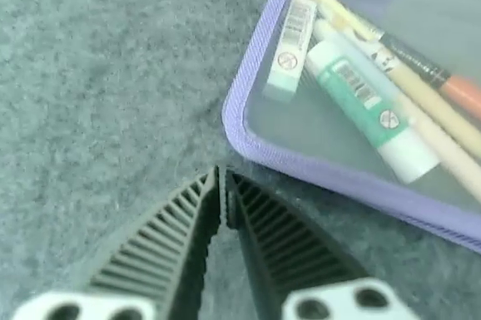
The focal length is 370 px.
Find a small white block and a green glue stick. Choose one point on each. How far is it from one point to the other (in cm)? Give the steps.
Small white block: at (287, 47), depth: about 21.0 cm
Green glue stick: at (372, 106), depth: about 19.6 cm
Offset in the image plane: about 5.4 cm
Depth offset = 21.0 - 19.6 = 1.4 cm
Distance = sqrt(offset in the image plane^2 + depth offset^2) = sqrt(5.4^2 + 1.4^2) = 5.6 cm
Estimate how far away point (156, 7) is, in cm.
22.3
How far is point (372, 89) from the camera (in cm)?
20.0
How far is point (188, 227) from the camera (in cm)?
10.2
